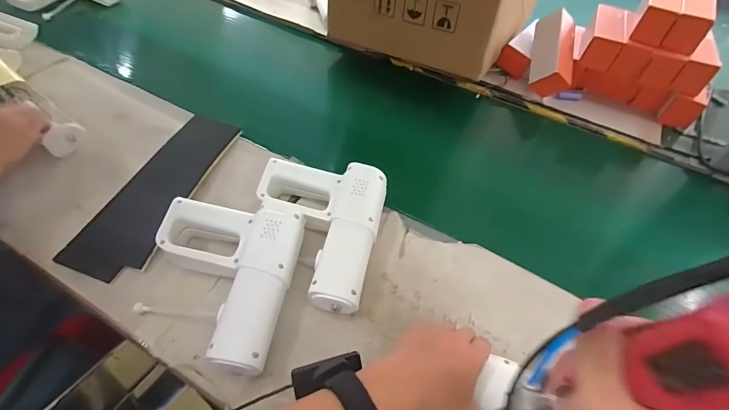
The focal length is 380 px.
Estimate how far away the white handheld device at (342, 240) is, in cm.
52.9
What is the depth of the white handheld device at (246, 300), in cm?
48.2
